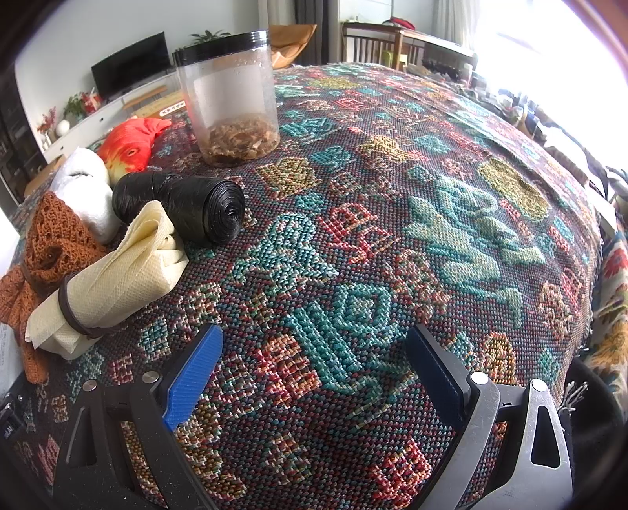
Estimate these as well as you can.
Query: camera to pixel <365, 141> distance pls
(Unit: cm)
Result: 21.5 cm
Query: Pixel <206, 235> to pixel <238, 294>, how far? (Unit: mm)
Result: 39 mm
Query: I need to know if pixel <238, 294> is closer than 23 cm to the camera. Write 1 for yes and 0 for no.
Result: 1
